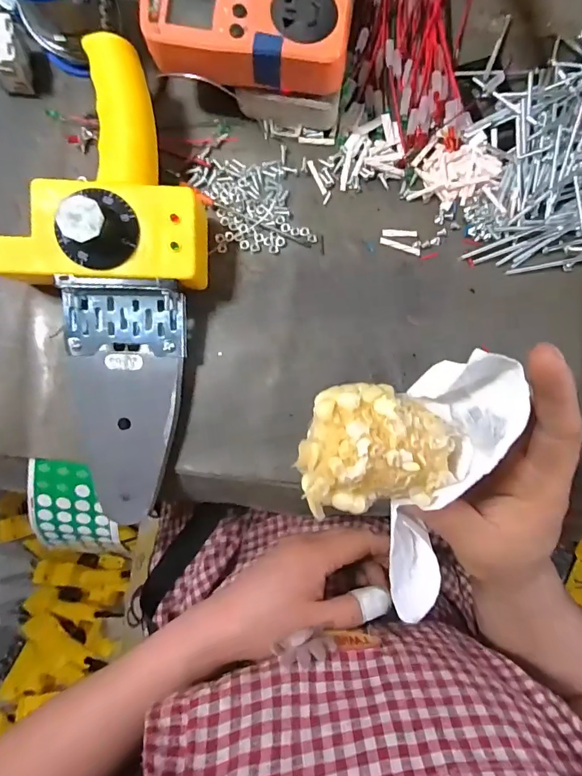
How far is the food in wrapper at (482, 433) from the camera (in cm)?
17.3
